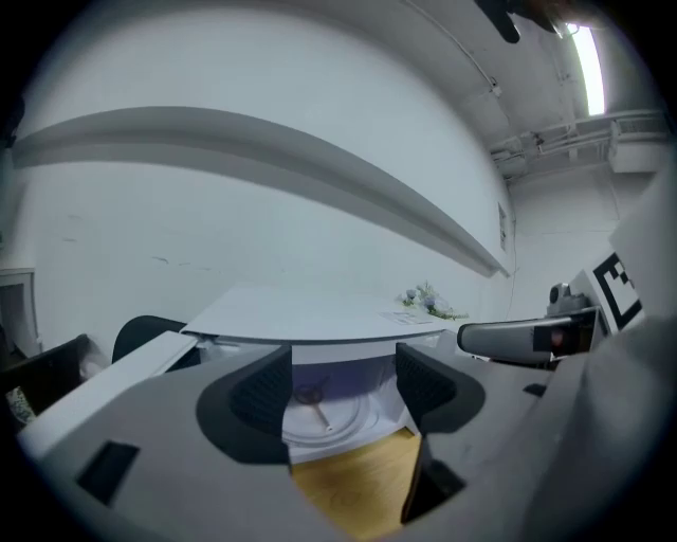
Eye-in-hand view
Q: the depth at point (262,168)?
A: I'd estimate 519 mm.
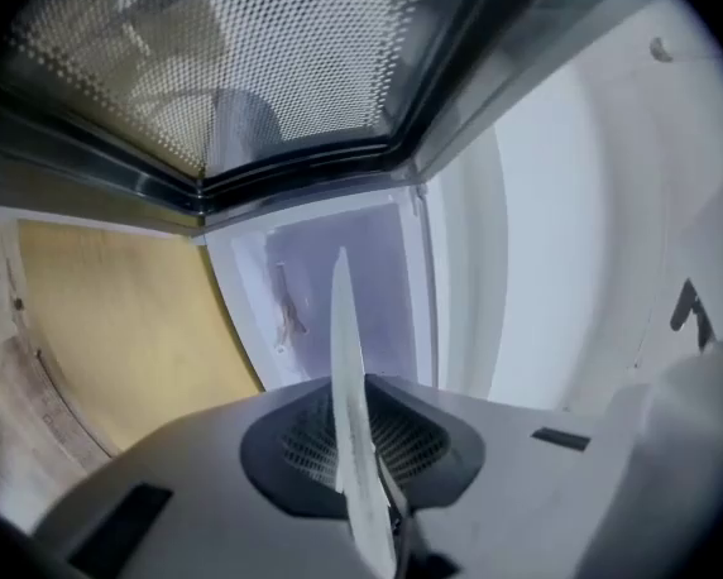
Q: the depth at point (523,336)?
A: I'd estimate 747 mm.
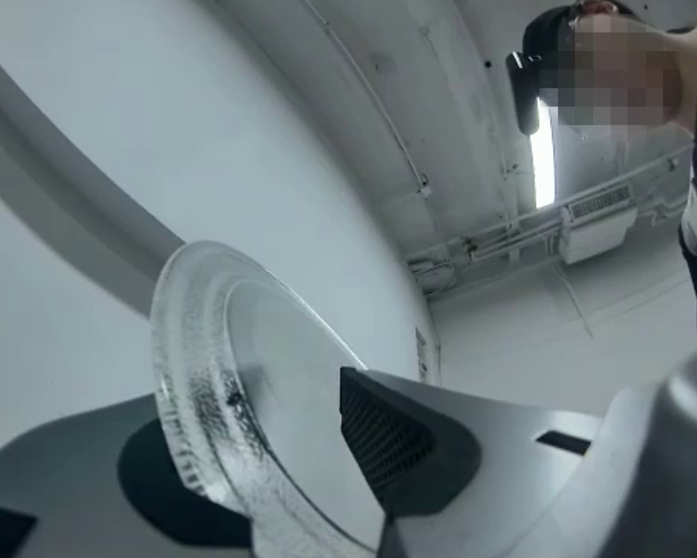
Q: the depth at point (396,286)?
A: I'd estimate 1998 mm.
